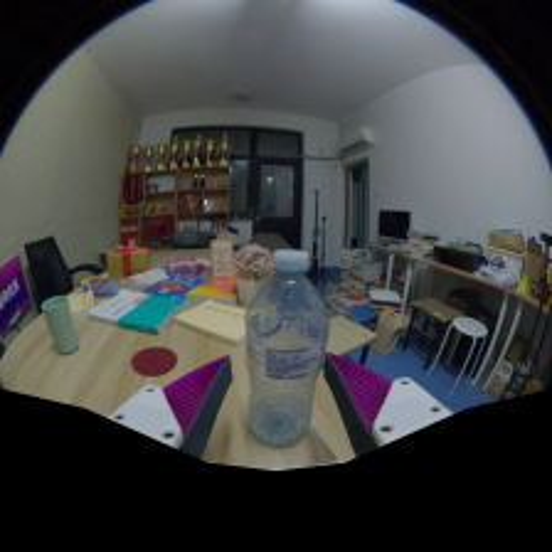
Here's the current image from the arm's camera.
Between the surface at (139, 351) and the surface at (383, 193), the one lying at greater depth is the surface at (383, 193).
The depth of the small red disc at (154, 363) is 1.0 feet.
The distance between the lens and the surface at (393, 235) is 8.1 feet.
